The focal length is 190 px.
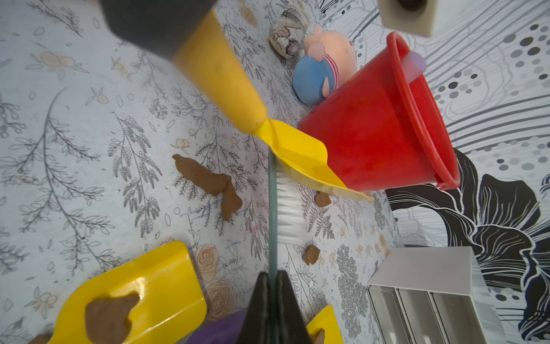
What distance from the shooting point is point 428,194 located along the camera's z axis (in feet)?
1.715

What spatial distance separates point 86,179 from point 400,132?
0.302 m

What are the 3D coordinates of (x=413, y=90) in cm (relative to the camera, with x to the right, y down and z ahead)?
(24.2, -13.1, 33.1)

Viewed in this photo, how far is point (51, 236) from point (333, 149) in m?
0.296

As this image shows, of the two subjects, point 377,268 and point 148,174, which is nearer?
point 148,174

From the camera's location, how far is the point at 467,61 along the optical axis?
0.442 m

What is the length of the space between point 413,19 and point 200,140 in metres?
0.210

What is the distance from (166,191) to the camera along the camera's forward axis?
0.193m

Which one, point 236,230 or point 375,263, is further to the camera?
point 375,263

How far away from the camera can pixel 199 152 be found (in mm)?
226

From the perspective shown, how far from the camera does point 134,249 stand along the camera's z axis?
0.165 m

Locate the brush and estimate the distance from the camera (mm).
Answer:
(286,205), 114 mm

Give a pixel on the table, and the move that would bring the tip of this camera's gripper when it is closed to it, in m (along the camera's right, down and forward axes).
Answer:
(74,154), offset (-0.162, -0.064, 0.061)

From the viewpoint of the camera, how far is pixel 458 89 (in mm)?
458

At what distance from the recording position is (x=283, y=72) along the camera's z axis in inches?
15.05

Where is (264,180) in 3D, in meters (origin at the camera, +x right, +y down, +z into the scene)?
(-0.011, 0.011, 0.279)

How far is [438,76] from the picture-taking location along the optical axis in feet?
1.572

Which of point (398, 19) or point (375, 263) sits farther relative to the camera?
point (375, 263)

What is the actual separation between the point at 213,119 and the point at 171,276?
0.170 metres
